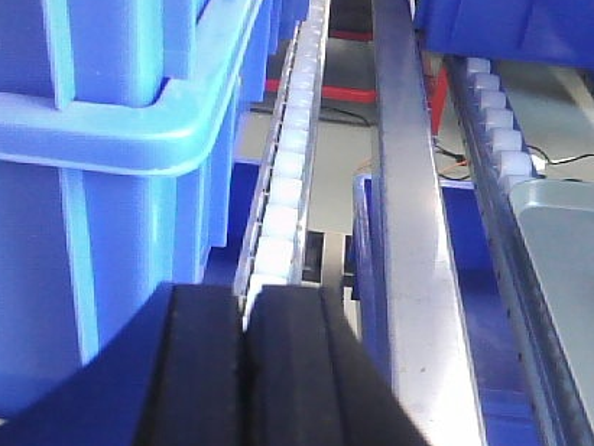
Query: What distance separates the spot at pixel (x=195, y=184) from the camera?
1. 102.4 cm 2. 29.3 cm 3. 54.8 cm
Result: 2
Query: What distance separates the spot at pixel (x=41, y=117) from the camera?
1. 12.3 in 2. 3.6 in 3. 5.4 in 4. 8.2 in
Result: 4
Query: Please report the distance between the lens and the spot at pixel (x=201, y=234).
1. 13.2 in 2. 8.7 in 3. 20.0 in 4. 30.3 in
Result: 1
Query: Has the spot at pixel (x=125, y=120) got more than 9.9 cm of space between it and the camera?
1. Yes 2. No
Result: 1
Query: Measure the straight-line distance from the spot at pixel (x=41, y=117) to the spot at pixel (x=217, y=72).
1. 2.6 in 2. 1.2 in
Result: 1
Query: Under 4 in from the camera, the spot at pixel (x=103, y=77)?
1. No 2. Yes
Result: 1
